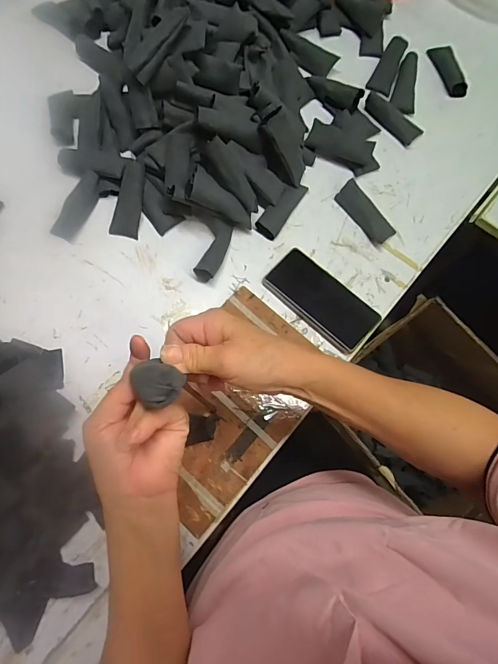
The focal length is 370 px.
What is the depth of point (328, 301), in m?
0.514
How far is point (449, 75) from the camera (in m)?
0.626
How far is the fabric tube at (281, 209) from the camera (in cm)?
55.9
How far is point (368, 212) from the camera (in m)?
0.544
